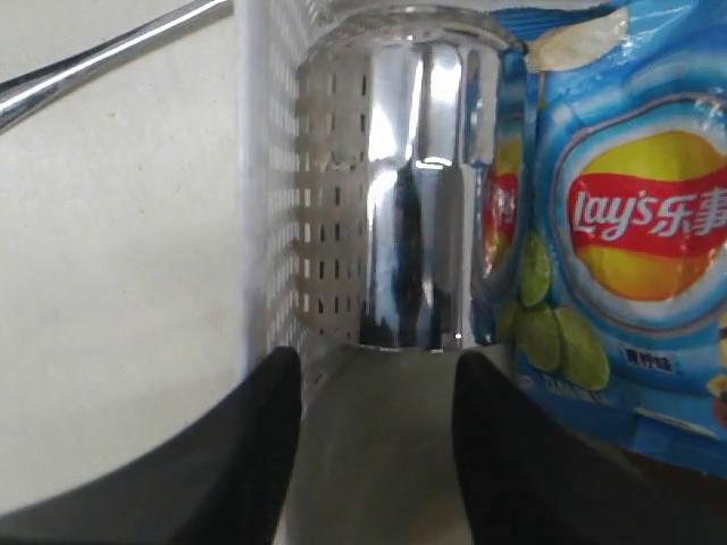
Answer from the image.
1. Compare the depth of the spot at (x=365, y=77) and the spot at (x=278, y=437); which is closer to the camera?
the spot at (x=278, y=437)
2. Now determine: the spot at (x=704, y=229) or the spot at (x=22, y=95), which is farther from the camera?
the spot at (x=22, y=95)
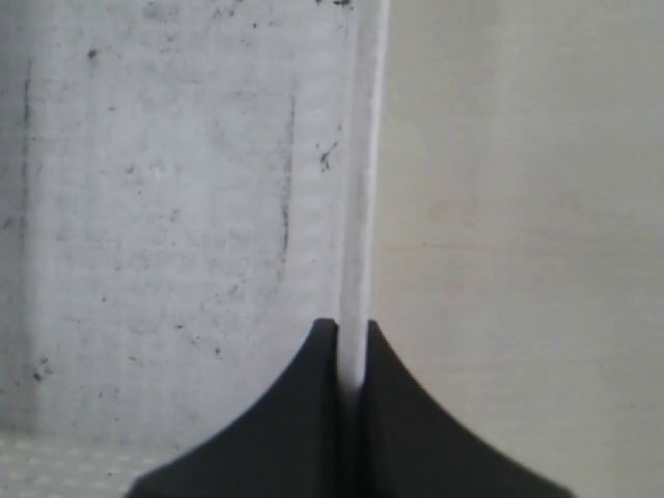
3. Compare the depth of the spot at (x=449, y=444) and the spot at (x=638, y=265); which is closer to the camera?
the spot at (x=449, y=444)
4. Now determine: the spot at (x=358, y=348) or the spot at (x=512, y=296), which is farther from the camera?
the spot at (x=512, y=296)
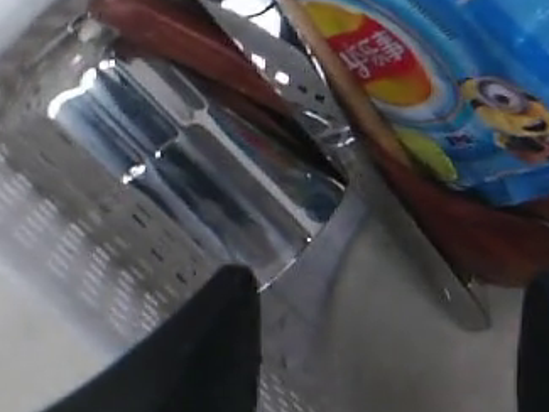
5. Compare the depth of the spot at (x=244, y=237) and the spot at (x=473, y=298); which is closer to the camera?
the spot at (x=244, y=237)
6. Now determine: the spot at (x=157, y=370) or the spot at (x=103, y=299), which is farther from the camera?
the spot at (x=103, y=299)
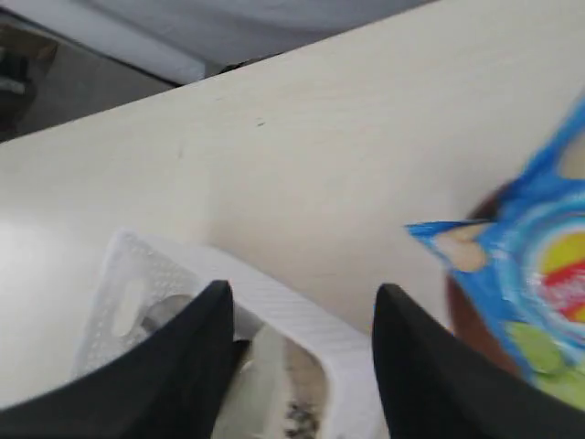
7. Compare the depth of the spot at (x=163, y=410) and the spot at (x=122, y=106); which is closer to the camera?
the spot at (x=163, y=410)
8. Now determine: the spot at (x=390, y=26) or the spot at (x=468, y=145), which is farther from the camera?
the spot at (x=390, y=26)
